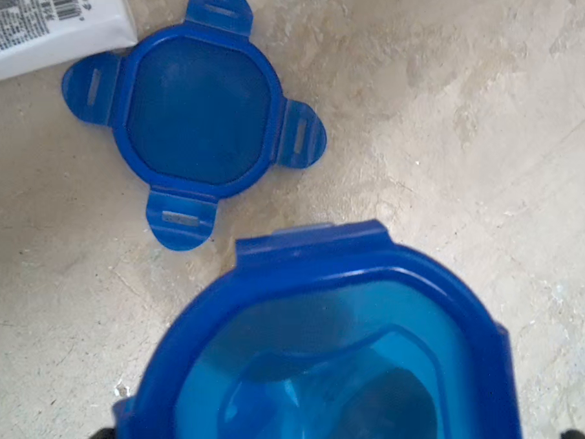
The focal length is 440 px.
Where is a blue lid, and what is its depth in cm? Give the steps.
Pixel: (198, 112)
Endpoints: (126, 161), (270, 65)
Size in pixels = sqrt((270 - 126)^2 + (161 - 65)^2) = 173 px
True size ≈ 8.5 cm
Distance = focal length * true size / size in pixels = 440 * 8.5 / 173 = 21.6 cm
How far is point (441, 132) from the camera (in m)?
0.26
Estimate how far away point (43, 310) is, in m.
0.21
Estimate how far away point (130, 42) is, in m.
0.21
